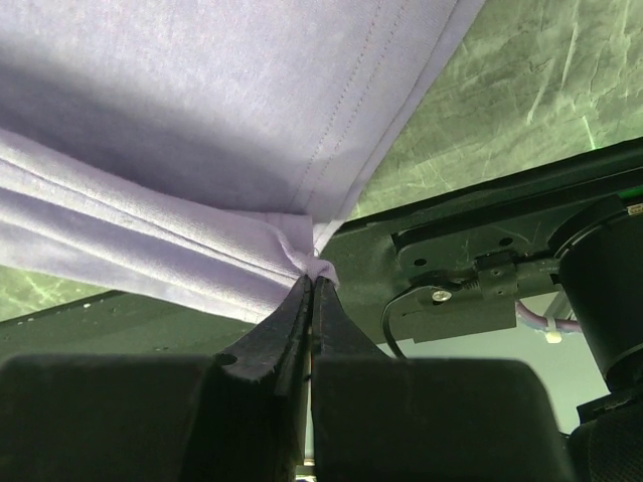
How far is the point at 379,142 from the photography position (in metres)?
0.15

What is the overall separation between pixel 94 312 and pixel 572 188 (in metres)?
0.28

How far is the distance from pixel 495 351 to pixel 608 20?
8.81 inches

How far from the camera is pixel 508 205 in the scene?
0.573 feet

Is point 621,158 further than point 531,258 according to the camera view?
No

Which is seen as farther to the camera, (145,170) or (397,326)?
(397,326)

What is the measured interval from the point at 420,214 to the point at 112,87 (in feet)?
0.44

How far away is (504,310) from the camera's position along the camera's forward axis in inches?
9.33

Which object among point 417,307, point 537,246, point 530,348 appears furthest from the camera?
point 530,348

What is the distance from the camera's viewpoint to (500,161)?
159mm

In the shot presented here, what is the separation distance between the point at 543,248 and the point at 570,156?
4.9 centimetres

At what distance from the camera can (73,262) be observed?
0.622ft

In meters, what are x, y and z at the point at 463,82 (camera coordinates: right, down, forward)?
(0.049, -0.055, 0.134)

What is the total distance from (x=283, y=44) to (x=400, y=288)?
146 millimetres

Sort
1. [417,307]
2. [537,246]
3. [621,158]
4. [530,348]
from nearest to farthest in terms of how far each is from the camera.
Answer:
[621,158] < [537,246] < [417,307] < [530,348]

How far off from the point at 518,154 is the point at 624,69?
0.137ft

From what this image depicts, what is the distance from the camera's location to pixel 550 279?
0.670 feet

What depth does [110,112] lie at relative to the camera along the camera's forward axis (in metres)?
0.15

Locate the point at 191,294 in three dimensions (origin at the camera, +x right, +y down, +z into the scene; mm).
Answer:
(-66, 27, 202)

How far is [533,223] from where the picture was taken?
0.576 feet

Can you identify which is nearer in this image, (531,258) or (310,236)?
(310,236)

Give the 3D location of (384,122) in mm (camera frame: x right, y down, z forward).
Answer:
(24, -44, 146)

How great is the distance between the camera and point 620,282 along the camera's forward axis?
0.14 m
